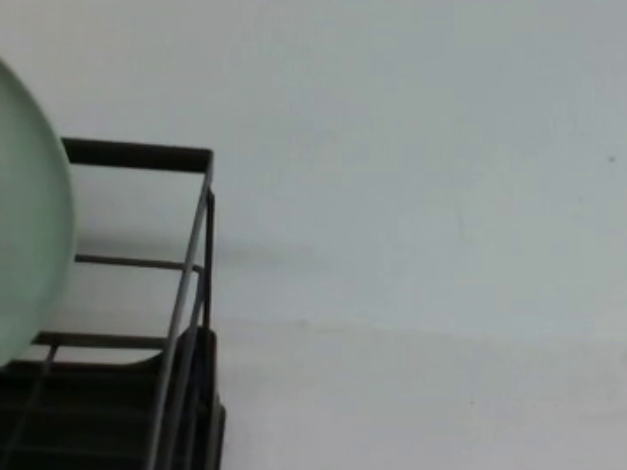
Pixel [367, 301] sits 605 mm from the camera.
The range from the camera to pixel [488, 178] is 576 mm.
Relative to the camera, pixel [589, 120] sits at a depth of 562 mm.
The z-distance from the camera to pixel [289, 71] is 551 mm.
From the viewpoint of this photo, pixel [555, 296] is 603 mm away.
Weighing pixel [60, 183] against pixel [145, 213] for camera distance, the nearer is pixel [60, 183].
